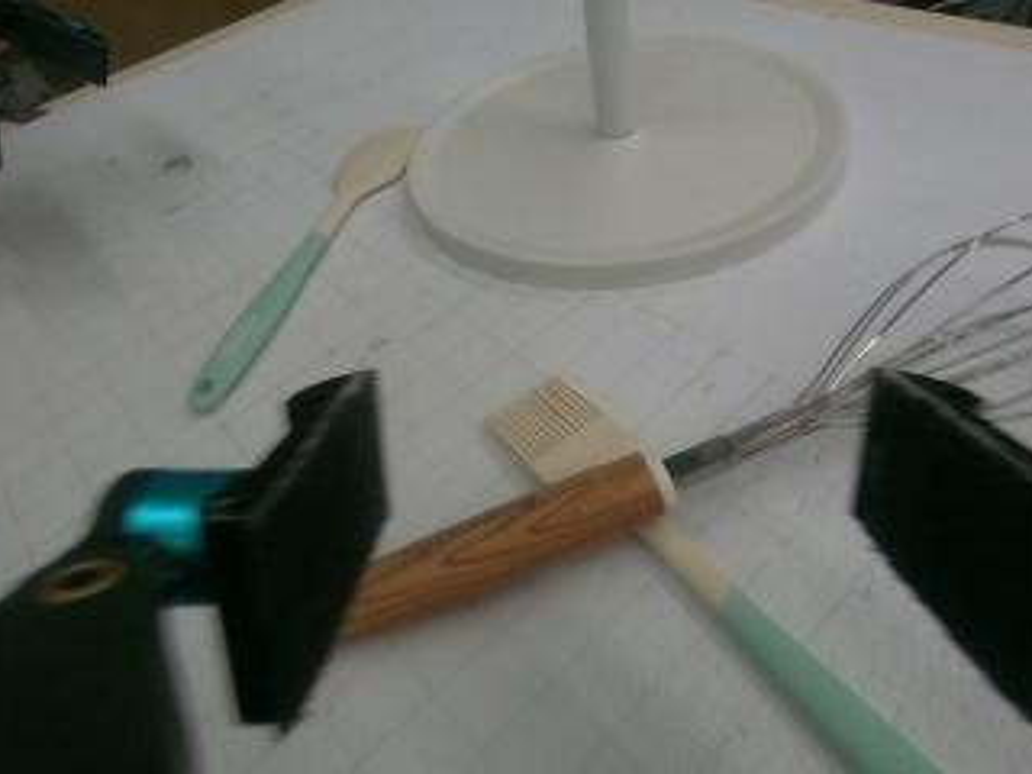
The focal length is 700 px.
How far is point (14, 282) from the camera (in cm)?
35.2
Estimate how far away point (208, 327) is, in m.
0.301
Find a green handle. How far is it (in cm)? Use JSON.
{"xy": [249, 330], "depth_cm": 28.1}
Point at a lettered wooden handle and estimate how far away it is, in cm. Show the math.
Location: (485, 553)
Endpoints: (486, 514), (514, 580)
Span in the image = √((514 − 486)² + (580 − 514)²) = 72 px
Real span ≈ 1.8 cm
Distance = focal length × real span / span in the image = 700 × 1.8 / 72 = 17.5 cm
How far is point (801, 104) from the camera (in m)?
0.327
